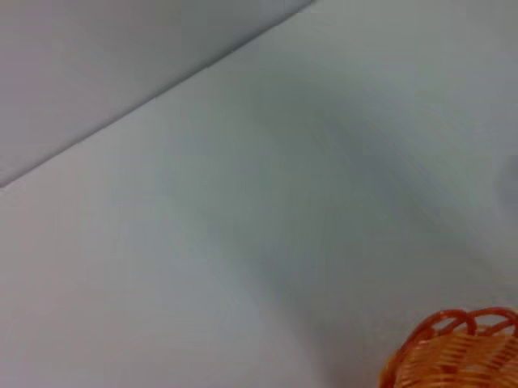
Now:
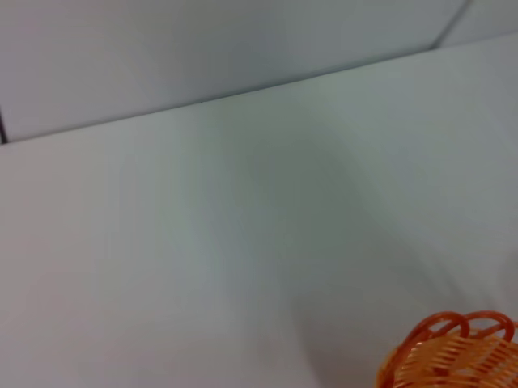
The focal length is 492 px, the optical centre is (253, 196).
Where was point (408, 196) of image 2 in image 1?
[383, 132]
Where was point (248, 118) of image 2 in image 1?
[195, 104]
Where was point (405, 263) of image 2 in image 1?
[395, 205]
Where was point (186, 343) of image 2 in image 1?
[189, 358]
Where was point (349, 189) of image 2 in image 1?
[319, 146]
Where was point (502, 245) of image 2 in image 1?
[496, 153]
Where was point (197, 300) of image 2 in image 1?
[189, 311]
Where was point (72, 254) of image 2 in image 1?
[52, 304]
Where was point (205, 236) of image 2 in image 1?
[181, 243]
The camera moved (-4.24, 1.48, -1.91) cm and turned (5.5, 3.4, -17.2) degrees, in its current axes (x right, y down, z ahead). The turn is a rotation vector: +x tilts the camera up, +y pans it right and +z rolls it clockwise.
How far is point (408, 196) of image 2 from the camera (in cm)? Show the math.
Match in image 1: (383, 132)
Lens distortion: small
With the camera's turn undone = (383, 132) rotated by (-5.5, -3.4, 17.2) degrees = (358, 216)
Parallax in x = 358 - 408 = -50 px
Pixels from centre = 358 - 253 = 105 px
Depth = (focal length · move right - pixels from centre · move ahead) / parallax = (492 · (-4.24) - 105 · (-1.91)) / (-50) = (-2086.08 - (-200.55)) / (-50) = -1885.53 / (-50) = 37.7 cm
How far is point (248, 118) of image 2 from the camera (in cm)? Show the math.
Match in image 1: (195, 104)
Lens distortion: small
With the camera's turn undone = (195, 104) rotated by (-5.5, -3.4, 17.2) degrees = (189, 134)
Parallax in x = 189 - 248 = -59 px
Pixels from centre = 189 - 253 = -64 px
Depth = (focal length · move right - pixels from centre · move ahead) / parallax = (492 · (-4.24) - (-64) · (-1.91)) / (-59) = (-2086.08 - 122.24) / (-59) = -2208.32 / (-59) = 37.4 cm
